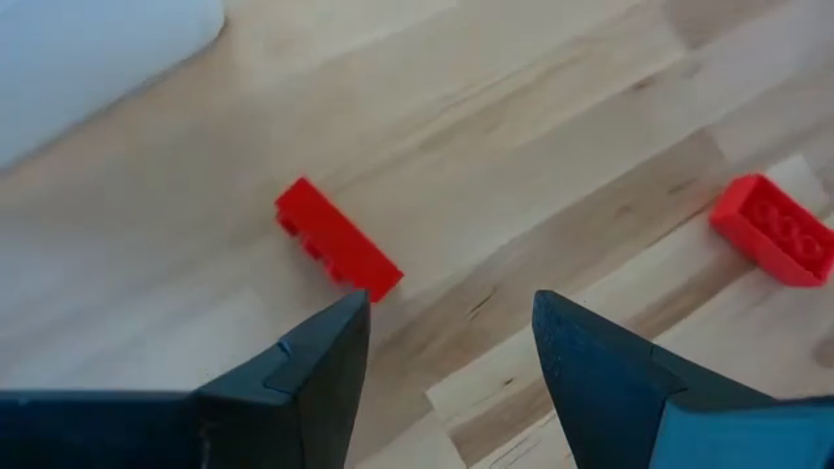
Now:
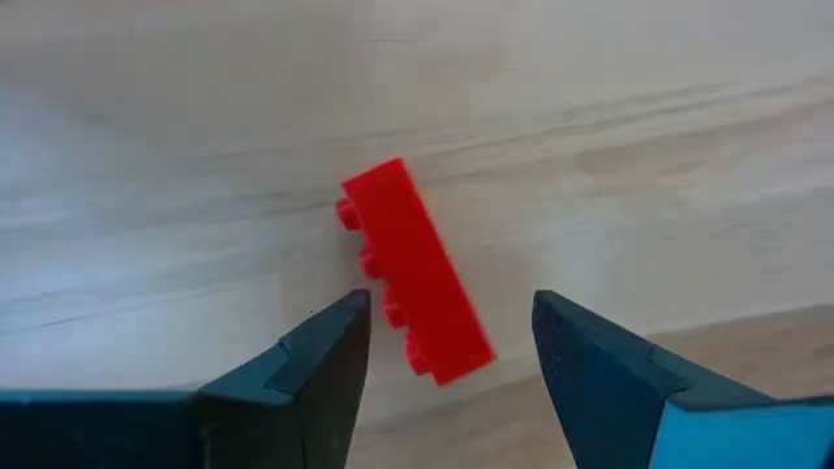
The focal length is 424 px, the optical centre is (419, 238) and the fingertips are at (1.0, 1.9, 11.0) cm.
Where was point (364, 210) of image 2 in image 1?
[295, 215]
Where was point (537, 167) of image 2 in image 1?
[395, 159]
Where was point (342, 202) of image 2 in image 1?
[279, 214]
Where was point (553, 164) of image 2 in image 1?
[405, 154]
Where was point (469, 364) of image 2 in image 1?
[391, 283]
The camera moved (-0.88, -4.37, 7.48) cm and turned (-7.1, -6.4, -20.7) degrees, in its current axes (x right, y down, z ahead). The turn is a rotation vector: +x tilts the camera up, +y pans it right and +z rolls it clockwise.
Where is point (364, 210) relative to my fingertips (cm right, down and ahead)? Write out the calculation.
In image 1: (295, 215)
Lens distortion: small
Without the rotation = (295, 215) rotated by (7.1, 6.4, 20.7) degrees = (367, 130)
Disparity in y = 130 − 210 = -80 px
Pixels from centre = 130 − 238 = -108 px
Depth = (focal length × move down − pixels from centre × move ahead) / disparity = (424 × (-4.37) − (-108) × 7.48) / (-80) = (-1852.88 − (-807.84)) / (-80) = -1045.04 / (-80) = 13.1 cm
Right of the camera = (x − centre x) × depth / focal length = (364 − 419) × 13.1 / 424 = -1.7 cm
Down from the camera = (y − centre y) × depth / focal length = (210 − 238) × 13.1 / 424 = -0.9 cm
Offset = (right, down, depth) − fingertips = (-1.7, -0.9, 13.1) − (1.0, 1.9, 11.0) = (-2.7, -2.8, 2.1) cm
Would closing now pinch that exact spot? no
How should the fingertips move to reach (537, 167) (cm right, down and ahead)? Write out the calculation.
In image 1: (395, 159)
Lens distortion: small
Without the rotation = (395, 159) rotated by (7.1, 6.4, 20.7) degrees = (482, 109)
Disparity in y = 109 − 167 = -58 px
Pixels from centre = 109 − 238 = -129 px
Depth = (focal length × move down − pixels from centre × move ahead) / disparity = (424 × (-4.37) − (-129) × 7.48) / (-58) = (-1852.88 − (-964.92)) / (-58) = -887.96 / (-58) = 15.3 cm
Right of the camera = (x − centre x) × depth / focal length = (537 − 419) × 15.3 / 424 = 4.3 cm
Down from the camera = (y − centre y) × depth / focal length = (167 − 238) × 15.3 / 424 = -2.6 cm
Offset = (right, down, depth) − fingertips = (4.3, -2.6, 15.3) − (1.0, 1.9, 11.0) = (3.3, -4.5, 4.3) cm
Would closing now pinch that exact spot? no
